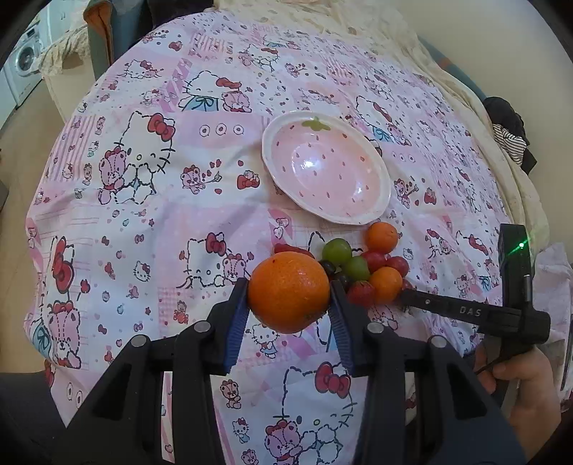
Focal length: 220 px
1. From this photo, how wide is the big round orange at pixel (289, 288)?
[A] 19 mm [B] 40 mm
[B] 40 mm
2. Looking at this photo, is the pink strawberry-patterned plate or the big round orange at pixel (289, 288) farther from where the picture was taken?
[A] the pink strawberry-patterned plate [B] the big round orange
[A] the pink strawberry-patterned plate
